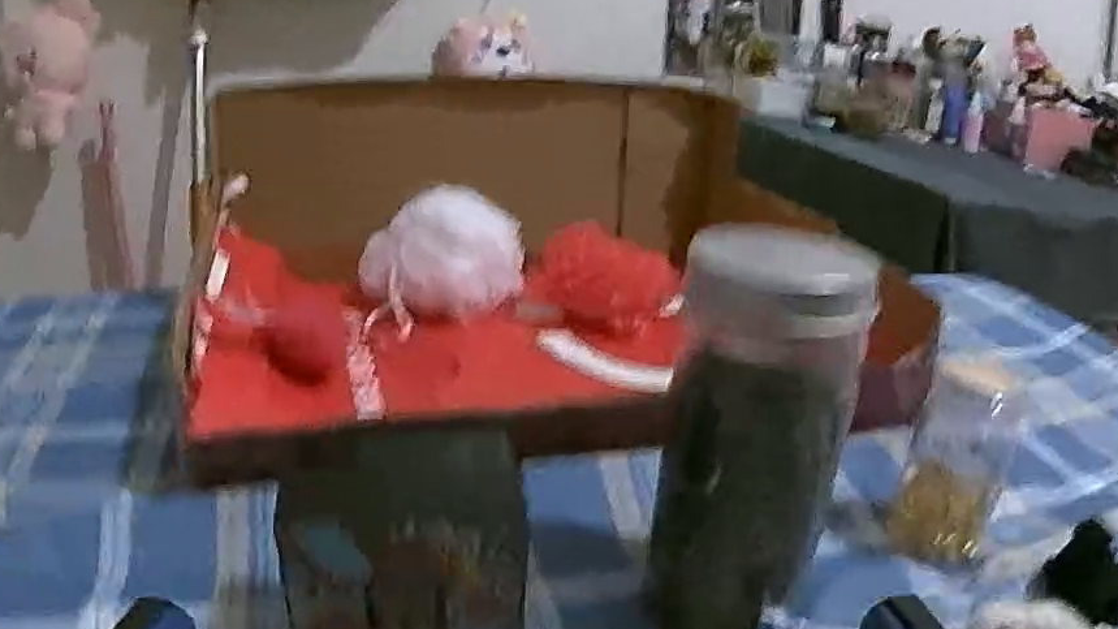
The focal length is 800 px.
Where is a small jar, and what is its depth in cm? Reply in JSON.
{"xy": [954, 469], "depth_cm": 27.5}
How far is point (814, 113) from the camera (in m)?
1.352
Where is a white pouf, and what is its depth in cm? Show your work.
Position in the image: (440, 254)
Opposite edges: (361, 255), (523, 247)
Span in pixels = √((523 − 361)² + (255 − 247)²) = 162 px
Actual span ≈ 10.1 cm
Depth = focal length × actual span ÷ span in pixels = 800 × 10.1 ÷ 162 = 49.9 cm
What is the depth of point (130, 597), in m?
0.247
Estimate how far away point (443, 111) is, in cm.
51.1
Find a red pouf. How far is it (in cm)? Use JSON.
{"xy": [609, 274], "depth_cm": 46.0}
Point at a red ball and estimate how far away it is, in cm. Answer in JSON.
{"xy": [303, 339], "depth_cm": 38.5}
